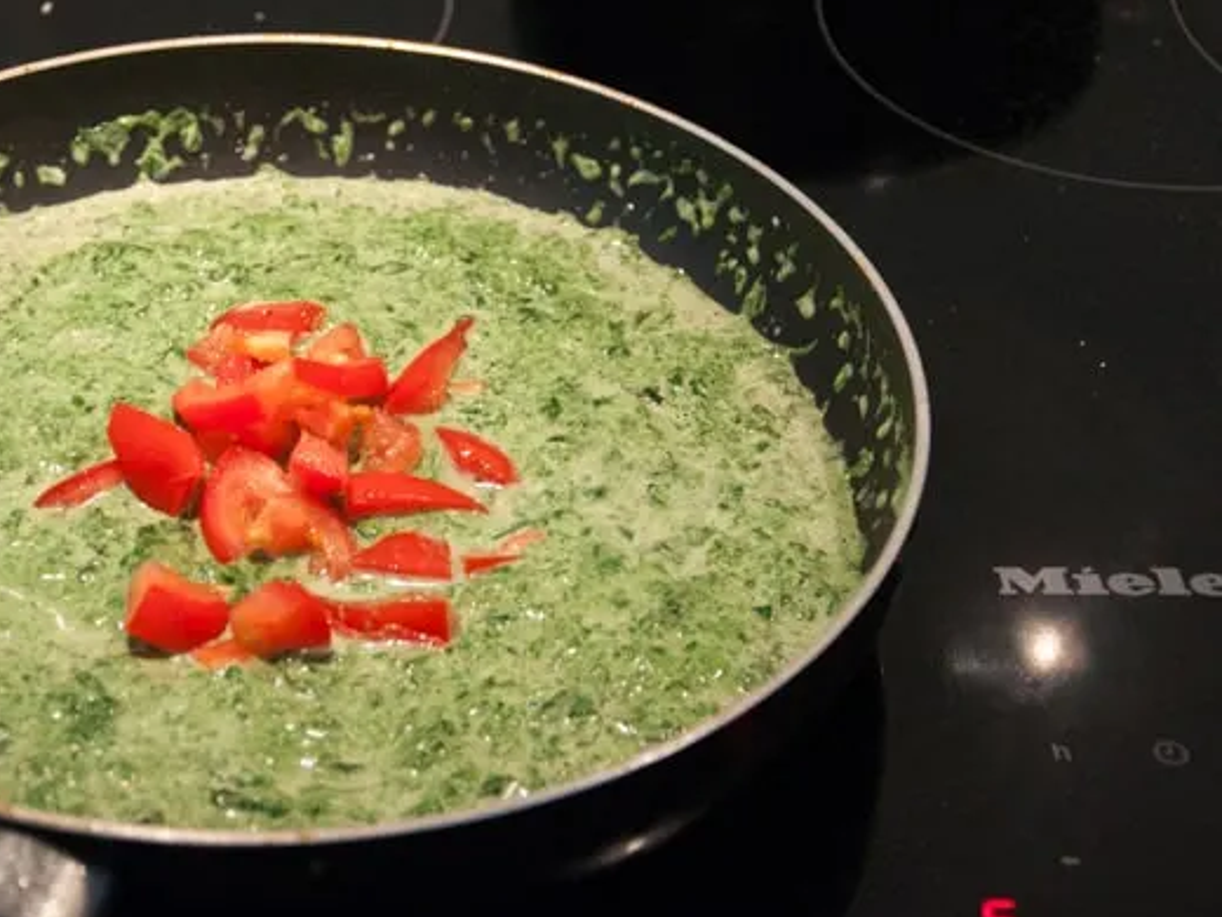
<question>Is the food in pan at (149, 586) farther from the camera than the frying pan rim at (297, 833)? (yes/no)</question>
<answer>yes</answer>
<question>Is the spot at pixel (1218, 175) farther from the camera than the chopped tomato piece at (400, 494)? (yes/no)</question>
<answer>yes</answer>
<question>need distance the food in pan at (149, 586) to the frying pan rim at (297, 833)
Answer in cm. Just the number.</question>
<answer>10.3</answer>
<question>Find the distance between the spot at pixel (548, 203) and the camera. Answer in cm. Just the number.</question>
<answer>73.8</answer>
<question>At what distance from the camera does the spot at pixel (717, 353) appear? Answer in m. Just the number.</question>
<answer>0.690</answer>
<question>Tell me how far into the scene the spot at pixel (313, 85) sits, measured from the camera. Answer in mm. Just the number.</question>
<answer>736</answer>
